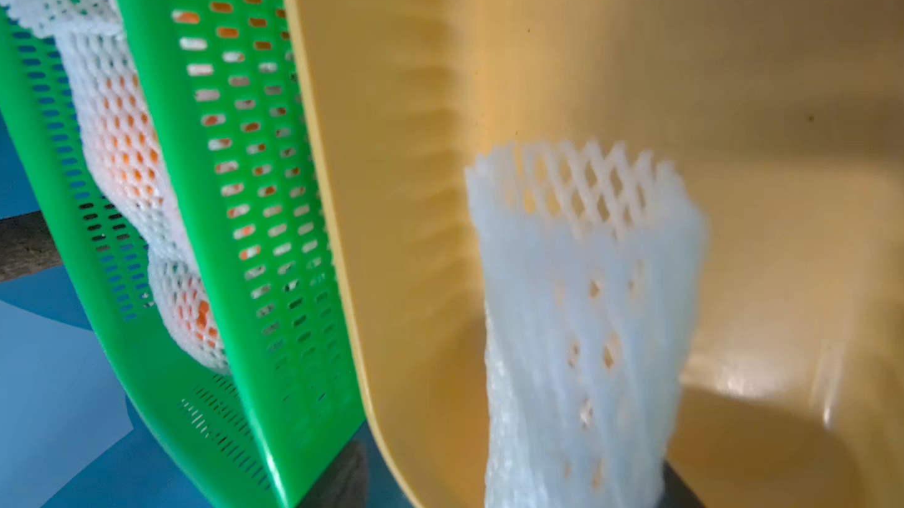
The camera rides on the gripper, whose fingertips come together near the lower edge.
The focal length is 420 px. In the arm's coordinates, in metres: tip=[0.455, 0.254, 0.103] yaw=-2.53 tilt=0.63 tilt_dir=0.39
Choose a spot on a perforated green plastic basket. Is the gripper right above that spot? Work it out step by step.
Perforated green plastic basket: at (284, 307)
Where the gripper would land: (614, 315)
Error right in the image ~ -0.090 m
Error up in the image ~ 0.008 m
Image right, in the arm's axes = (cos(yaw), sin(yaw)) = (cos(-2.53), sin(-2.53)) = (-0.819, -0.574)
Image up, in the arm's axes = (-sin(yaw), cos(yaw)) = (0.574, -0.819)
Move = error right * image right + error up * image up = -0.090 * (-0.819, -0.574) + 0.008 * (0.574, -0.819) = (0.078, 0.045) m
Target = tip + move = (0.455, 0.254) + (0.078, 0.045) = (0.533, 0.299) m
Length of the move = sqrt(0.078**2 + 0.045**2) = 0.090 m
Lined up (within 0.02 m)? 0.090 >= 0.02, so no
